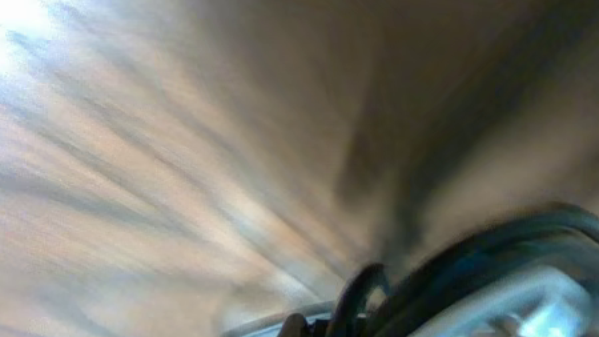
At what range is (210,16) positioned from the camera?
0.065m

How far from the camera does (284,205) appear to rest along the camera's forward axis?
0.363ft

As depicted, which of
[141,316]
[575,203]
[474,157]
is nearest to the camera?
[474,157]

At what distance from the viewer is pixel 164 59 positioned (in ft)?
0.227

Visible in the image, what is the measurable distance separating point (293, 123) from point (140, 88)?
0.028 meters

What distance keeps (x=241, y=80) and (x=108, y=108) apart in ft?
0.075

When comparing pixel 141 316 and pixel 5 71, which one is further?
pixel 141 316

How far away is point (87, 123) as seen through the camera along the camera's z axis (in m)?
0.077

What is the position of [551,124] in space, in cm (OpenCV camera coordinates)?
(6.1, -1.1, 10.1)

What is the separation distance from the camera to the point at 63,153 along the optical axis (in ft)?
0.270

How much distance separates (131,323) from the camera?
0.154 meters

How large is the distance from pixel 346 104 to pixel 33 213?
0.071 meters

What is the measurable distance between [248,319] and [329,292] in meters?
0.034

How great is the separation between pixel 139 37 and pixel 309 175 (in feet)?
0.161

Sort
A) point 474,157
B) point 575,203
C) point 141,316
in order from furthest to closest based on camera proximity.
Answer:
point 141,316 → point 575,203 → point 474,157

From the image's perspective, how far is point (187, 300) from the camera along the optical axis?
146 millimetres

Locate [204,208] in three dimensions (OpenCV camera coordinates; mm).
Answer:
(-23, 10, 105)

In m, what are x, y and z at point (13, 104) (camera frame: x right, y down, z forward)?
(-0.045, -0.010, 0.072)

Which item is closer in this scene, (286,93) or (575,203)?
(286,93)

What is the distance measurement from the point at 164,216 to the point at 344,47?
6.0cm

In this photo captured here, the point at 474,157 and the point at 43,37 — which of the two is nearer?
the point at 43,37

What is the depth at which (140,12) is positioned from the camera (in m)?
0.062

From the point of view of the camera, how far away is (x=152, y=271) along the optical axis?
4.97 inches
